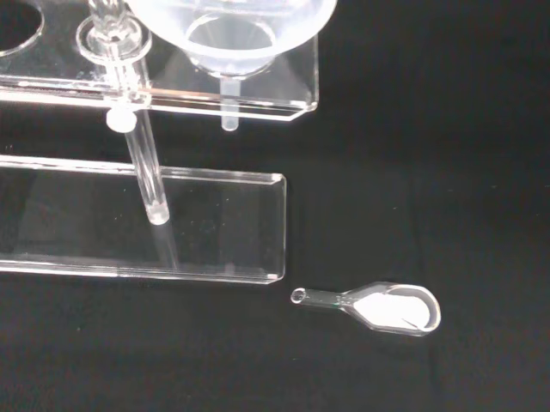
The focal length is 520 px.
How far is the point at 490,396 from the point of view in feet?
1.203

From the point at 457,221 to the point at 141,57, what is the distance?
0.970 ft

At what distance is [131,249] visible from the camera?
1.310 ft

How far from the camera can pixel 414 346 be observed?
38.0 cm

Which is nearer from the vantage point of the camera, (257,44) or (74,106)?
(257,44)

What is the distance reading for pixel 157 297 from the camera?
0.382 m

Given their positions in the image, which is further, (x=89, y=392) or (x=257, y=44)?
(x=89, y=392)

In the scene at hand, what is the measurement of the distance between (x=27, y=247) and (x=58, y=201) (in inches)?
1.72

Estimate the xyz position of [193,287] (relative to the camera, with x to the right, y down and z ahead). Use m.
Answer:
(-0.062, 0.060, 0.388)

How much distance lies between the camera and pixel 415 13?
57.1 cm

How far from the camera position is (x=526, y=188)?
18.15 inches

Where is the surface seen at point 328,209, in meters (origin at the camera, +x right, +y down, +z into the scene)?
(0.042, 0.002, 0.433)

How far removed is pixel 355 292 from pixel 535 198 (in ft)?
0.627

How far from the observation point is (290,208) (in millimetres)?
431

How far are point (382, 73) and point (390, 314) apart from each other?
252mm

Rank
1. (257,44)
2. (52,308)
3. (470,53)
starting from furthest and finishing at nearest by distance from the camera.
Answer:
1. (470,53)
2. (52,308)
3. (257,44)

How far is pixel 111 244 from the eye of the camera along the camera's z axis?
40.0cm
